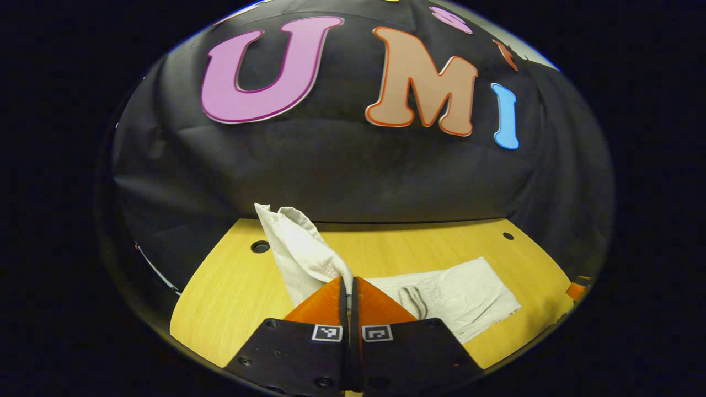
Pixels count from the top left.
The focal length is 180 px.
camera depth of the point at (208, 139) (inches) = 10.7
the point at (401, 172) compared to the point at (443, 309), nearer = point at (443, 309)
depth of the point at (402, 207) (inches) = 19.0
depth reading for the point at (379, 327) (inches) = 2.4
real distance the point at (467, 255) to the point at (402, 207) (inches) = 10.2
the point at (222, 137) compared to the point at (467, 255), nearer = point at (222, 137)
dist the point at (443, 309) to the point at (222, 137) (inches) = 23.8
